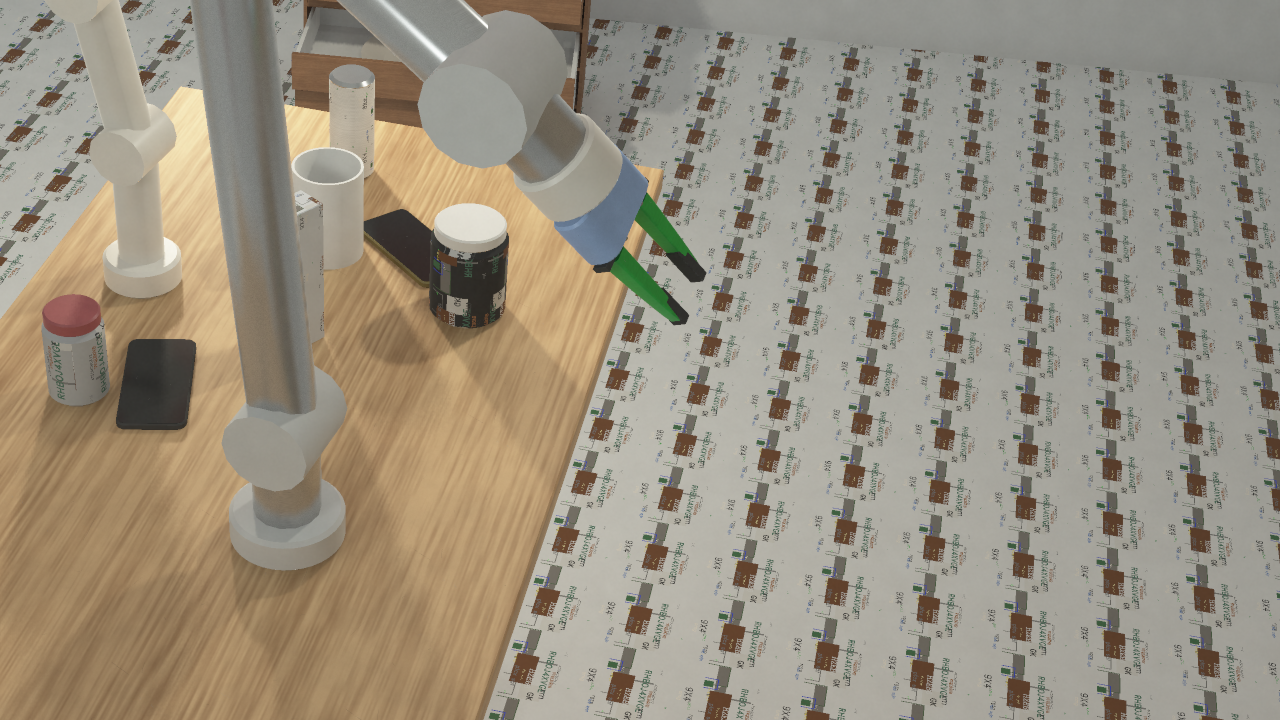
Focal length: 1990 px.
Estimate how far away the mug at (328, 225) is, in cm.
223.5
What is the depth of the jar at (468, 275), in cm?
215.0
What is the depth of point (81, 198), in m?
3.950
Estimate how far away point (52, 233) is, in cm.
384.5
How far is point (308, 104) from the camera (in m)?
4.044
